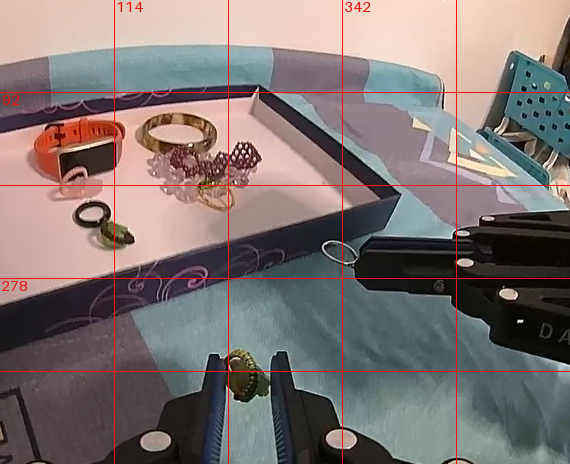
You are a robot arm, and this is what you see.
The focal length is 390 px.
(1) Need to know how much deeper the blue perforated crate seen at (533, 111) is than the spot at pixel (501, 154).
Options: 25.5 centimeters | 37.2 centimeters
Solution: 25.5 centimeters
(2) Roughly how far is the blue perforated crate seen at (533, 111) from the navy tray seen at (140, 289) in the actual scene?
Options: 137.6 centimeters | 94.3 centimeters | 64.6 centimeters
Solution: 94.3 centimeters
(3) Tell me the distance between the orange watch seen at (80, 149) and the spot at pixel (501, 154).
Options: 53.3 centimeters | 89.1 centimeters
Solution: 53.3 centimeters
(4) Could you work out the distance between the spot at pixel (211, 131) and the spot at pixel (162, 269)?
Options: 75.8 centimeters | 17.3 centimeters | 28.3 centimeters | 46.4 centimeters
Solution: 17.3 centimeters
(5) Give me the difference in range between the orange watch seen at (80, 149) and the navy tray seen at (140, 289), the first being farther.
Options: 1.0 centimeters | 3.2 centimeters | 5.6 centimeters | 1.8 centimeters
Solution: 5.6 centimeters
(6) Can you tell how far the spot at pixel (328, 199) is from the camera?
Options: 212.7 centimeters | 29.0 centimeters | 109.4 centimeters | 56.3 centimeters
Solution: 29.0 centimeters
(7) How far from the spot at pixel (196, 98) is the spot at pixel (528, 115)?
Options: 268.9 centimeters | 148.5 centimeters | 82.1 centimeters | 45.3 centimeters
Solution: 82.1 centimeters
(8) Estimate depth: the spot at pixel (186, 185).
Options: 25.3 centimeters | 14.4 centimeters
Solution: 25.3 centimeters
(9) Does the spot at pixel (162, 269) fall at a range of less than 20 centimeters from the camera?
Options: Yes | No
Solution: Yes
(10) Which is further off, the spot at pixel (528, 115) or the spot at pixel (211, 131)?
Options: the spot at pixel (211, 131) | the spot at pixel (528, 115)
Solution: the spot at pixel (528, 115)
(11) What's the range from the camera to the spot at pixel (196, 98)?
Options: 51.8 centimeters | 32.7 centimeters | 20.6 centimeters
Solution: 32.7 centimeters
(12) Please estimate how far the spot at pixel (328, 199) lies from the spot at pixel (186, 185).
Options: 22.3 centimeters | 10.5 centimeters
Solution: 10.5 centimeters
